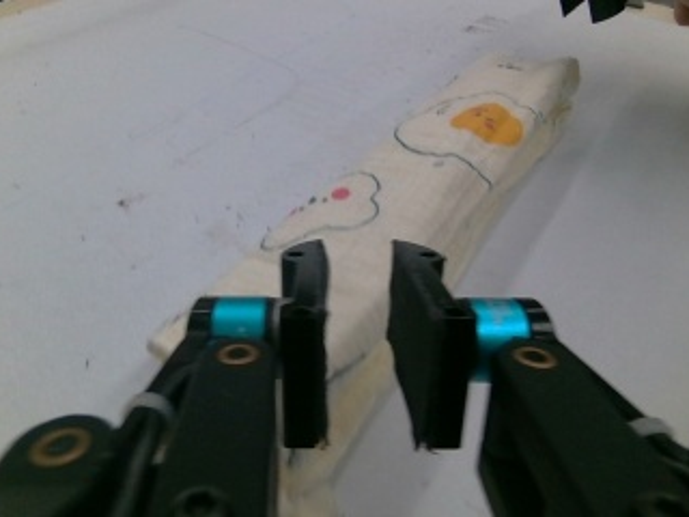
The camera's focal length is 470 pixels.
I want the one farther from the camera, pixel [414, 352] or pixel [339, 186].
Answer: pixel [339, 186]
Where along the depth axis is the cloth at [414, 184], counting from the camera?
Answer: ~20.5 cm
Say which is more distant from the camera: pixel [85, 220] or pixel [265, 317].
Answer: pixel [85, 220]
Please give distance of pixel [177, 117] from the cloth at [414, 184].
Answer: ~16.2 cm
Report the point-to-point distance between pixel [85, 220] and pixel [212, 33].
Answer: ~22.0 cm
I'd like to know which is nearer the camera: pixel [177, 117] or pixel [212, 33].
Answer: pixel [177, 117]
